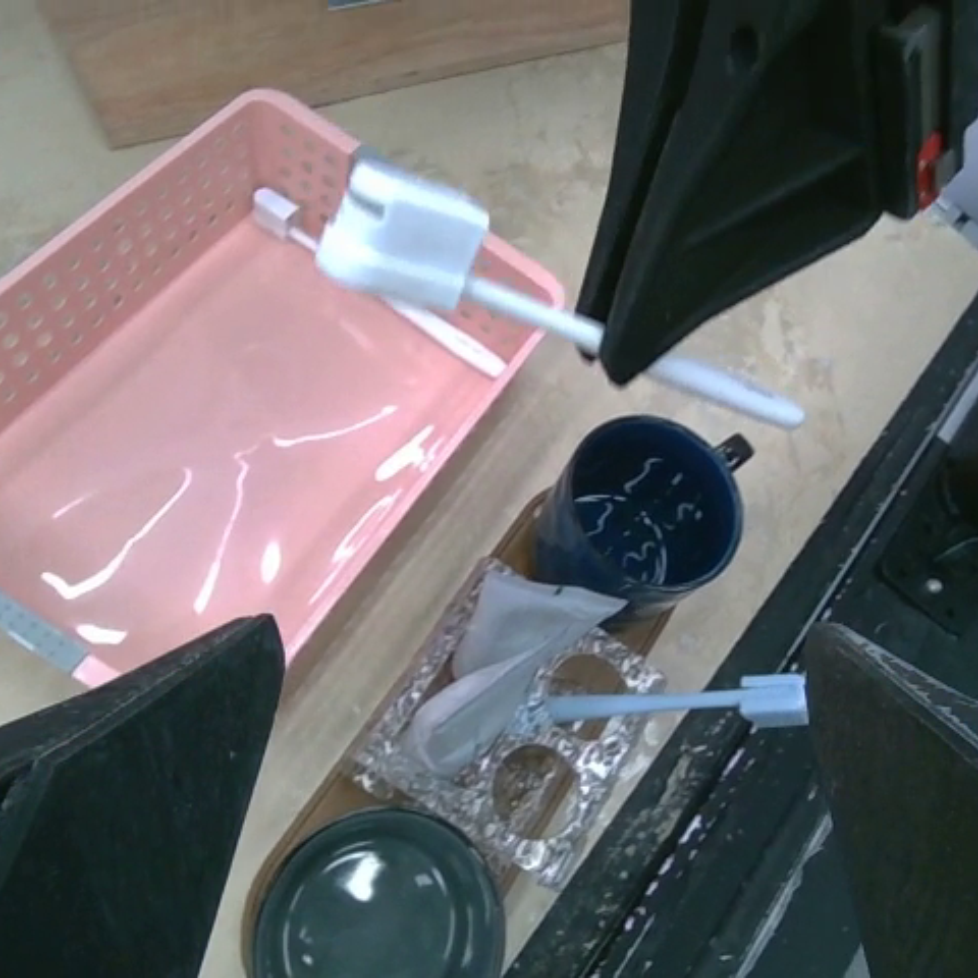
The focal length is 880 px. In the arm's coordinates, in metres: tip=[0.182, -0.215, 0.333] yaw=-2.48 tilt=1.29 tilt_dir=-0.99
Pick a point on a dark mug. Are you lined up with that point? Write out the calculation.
Dark mug: at (640, 508)
Going straight down, the gripper lands at: (412, 789)
Offset right in the picture ≈ 0.115 m
Offset up in the picture ≈ 0.155 m
Picture right, in the arm's axes = (cos(yaw), sin(yaw)) = (cos(-2.48), sin(-2.48)) = (-0.789, -0.614)
Picture up, in the arm's axes = (-sin(yaw), cos(yaw)) = (0.614, -0.789)
Move = offset right × picture right + offset up × picture up = 0.115 × (-0.789, -0.614) + 0.155 × (0.614, -0.789) = (0.004, -0.193) m
New position = tip + move = (0.182, -0.215) + (0.004, -0.193) = (0.186, -0.408) m
Length of the move = √(0.004² + (-0.193)²) = 0.193 m
Lined up (within 0.02 m)? 0.193 ≥ 0.02, so no
